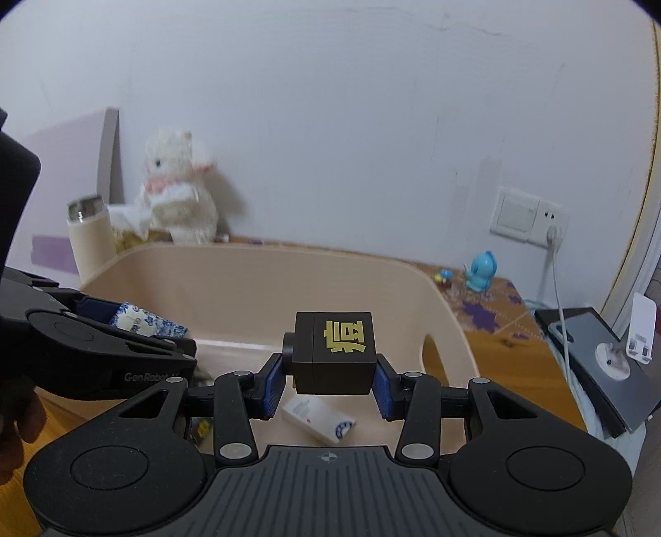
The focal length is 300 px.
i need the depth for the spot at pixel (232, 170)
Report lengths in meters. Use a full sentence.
From the lens, the spot at pixel (232, 170) is about 0.532 m away.

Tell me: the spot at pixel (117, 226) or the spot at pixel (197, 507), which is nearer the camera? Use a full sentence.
Of the spot at pixel (117, 226) and the spot at pixel (197, 507), nearest the camera position is the spot at pixel (197, 507).

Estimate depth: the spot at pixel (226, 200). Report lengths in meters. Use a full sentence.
The spot at pixel (226, 200) lies at roughly 0.565 m from the camera.

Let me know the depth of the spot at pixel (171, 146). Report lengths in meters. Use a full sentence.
From the lens, the spot at pixel (171, 146) is about 0.424 m away.

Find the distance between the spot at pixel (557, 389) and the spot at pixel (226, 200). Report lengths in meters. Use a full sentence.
As the crow flies, the spot at pixel (557, 389) to the spot at pixel (226, 200) is 0.638 m.

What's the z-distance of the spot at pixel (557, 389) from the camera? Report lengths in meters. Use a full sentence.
The spot at pixel (557, 389) appears at a camera distance of 0.302 m.

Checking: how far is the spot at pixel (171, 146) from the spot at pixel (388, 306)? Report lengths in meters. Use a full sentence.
From the spot at pixel (171, 146) to the spot at pixel (388, 306) it is 0.425 m.

